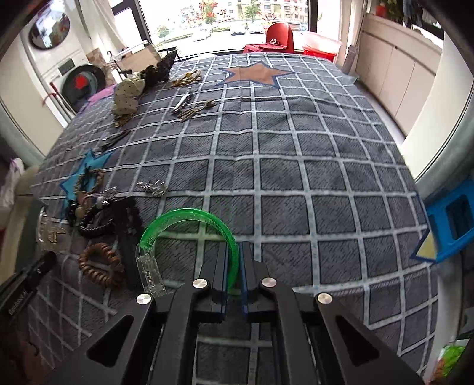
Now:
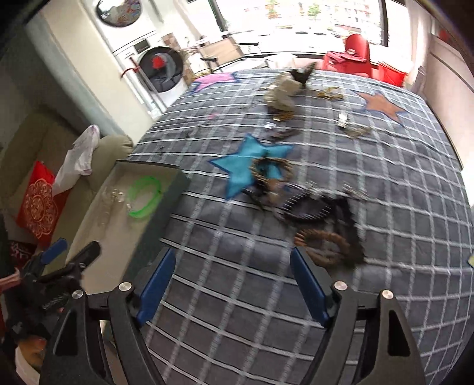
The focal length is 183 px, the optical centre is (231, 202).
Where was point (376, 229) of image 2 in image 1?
[176, 236]
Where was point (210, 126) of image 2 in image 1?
[73, 147]
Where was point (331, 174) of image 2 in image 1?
[136, 173]
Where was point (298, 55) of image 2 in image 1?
[218, 54]
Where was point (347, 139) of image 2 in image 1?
[176, 123]
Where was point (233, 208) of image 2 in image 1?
[61, 227]
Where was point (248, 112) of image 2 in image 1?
[101, 125]
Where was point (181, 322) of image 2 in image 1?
[46, 331]
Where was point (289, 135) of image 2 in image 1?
[118, 140]
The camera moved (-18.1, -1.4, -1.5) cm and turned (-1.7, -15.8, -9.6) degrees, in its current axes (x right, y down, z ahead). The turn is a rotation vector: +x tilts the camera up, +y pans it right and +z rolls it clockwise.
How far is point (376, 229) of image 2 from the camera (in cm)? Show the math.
Same point in image 1: (176, 236)
Lens distortion: too large to triangulate
Depth by eye ~ 16.4 cm
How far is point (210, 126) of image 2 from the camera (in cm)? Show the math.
Same point in image 1: (73, 147)
Lens distortion: too large to triangulate
Depth by eye ~ 34.4 cm
